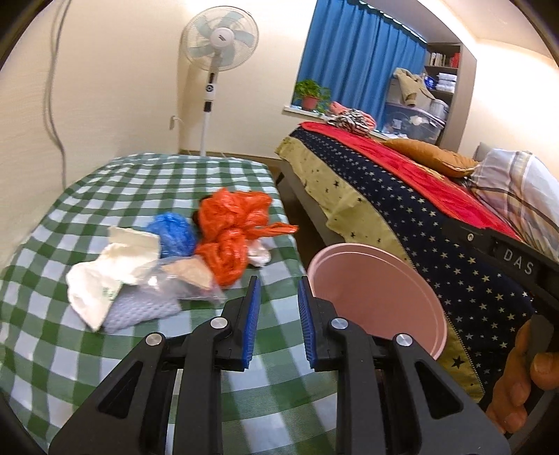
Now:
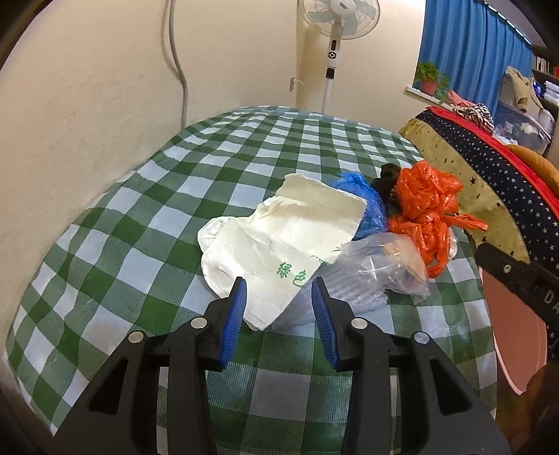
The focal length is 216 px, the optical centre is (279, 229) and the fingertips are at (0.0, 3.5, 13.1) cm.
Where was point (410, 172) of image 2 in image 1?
[207, 202]
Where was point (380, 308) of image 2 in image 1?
[180, 313]
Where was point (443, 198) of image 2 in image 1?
[243, 216]
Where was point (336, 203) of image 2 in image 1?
[142, 242]
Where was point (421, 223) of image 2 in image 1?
[221, 242]
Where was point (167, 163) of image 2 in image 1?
[51, 225]
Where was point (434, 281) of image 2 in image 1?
[238, 287]
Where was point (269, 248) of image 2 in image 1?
[99, 279]
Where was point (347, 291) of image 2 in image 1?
[147, 302]
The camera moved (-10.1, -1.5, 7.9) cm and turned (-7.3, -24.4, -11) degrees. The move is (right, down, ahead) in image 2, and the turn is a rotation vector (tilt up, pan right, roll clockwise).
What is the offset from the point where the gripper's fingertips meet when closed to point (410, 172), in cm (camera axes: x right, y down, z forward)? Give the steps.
In image 1: (207, 202)
Lens distortion: too large to triangulate
Estimated depth ~ 19.0 cm
Right of the camera ~ 13.7 cm
Down from the camera ~ -5.9 cm
From the fingertips = (right, down, depth) - fingertips = (13.7, -5.9, 19.0) - (0.0, 3.5, 13.1) = (13.7, -9.4, 5.9) cm
If I closed now, would that point be between the fingertips? no
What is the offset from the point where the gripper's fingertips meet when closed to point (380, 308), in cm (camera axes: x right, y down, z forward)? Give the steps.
In image 1: (180, 313)
Lens distortion: too large to triangulate
Estimated depth ~ 14.6 cm
Right of the camera ~ 7.9 cm
Down from the camera ~ 6.2 cm
From the fingertips = (right, down, depth) - fingertips = (7.9, 6.2, 14.6) - (0.0, 3.5, 13.1) = (7.9, 2.7, 1.5) cm
If I closed now, would that point be between the fingertips? no
